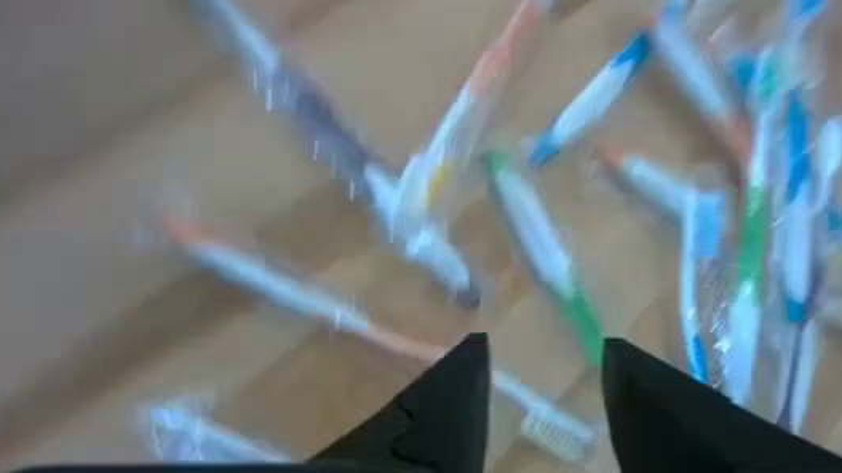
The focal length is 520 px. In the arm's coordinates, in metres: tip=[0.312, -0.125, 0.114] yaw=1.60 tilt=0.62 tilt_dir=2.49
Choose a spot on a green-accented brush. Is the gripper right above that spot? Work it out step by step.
Green-accented brush: at (544, 262)
Going straight down, the gripper lands at: (418, 344)
Gap right in the picture ≈ 0.054 m
Gap up in the picture ≈ 0.034 m
Picture right, in the arm's axes = (cos(yaw), sin(yaw)) = (cos(1.60), sin(1.60)) = (-0.029, 1.000)
Picture up, in the arm's axes = (-sin(yaw), cos(yaw)) = (-1.000, -0.029)
Move = gap right × picture right + gap up × picture up = 0.054 × (-0.029, 1.000) + 0.034 × (-1.000, -0.029) = (-0.036, 0.053) m
Goal = tip + move = (0.312, -0.125) + (-0.036, 0.053) = (0.276, -0.072) m
Distance to move = √((-0.036)² + 0.053²) = 0.064 m
Lined up (within 0.02 m)? 0.064 ≥ 0.02, so no
